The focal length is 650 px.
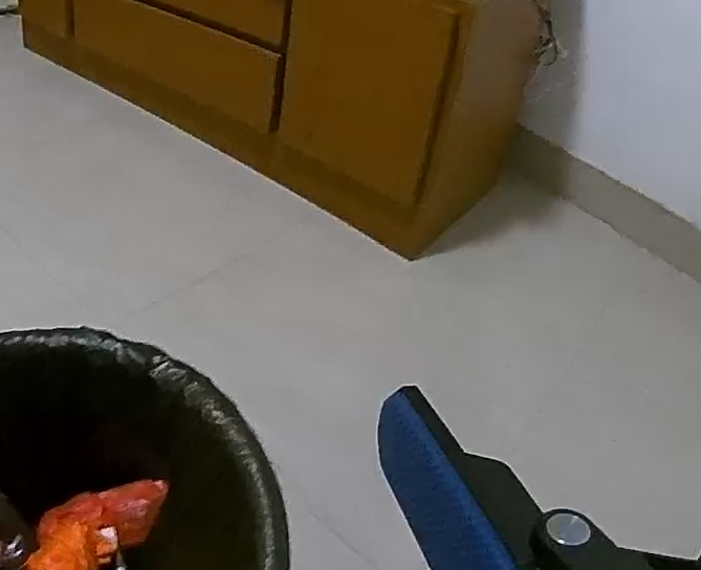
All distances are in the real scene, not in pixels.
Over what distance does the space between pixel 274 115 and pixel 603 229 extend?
83.5 cm

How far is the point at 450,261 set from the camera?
1272 millimetres

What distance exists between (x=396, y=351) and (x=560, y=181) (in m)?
0.752

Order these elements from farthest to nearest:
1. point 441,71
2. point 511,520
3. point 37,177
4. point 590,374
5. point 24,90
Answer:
point 24,90
point 37,177
point 590,374
point 441,71
point 511,520

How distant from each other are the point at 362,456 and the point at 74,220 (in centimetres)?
69.7

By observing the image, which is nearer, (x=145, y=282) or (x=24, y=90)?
(x=145, y=282)

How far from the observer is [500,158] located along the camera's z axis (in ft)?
4.717

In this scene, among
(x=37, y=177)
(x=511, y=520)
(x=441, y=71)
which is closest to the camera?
(x=511, y=520)

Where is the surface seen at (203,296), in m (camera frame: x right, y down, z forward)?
(-0.245, 0.019, 1.067)

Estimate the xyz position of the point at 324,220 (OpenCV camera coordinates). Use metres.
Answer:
(-0.052, -0.127, 1.286)

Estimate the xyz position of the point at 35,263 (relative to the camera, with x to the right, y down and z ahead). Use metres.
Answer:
(-0.549, -0.033, 1.038)

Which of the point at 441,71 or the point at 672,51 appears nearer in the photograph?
the point at 441,71

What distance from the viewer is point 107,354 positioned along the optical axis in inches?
12.52

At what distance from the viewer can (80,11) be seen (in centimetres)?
142.7

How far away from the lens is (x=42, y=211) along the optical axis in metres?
1.145

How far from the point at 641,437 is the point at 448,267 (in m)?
0.496

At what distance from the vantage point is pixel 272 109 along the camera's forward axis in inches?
48.81

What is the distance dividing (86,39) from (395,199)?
924 mm

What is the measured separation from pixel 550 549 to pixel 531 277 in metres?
1.248

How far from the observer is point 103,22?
139.9 cm

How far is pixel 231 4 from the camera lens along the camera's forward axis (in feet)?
3.829

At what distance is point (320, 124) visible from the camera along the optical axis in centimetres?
119.3

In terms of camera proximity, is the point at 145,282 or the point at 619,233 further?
the point at 619,233
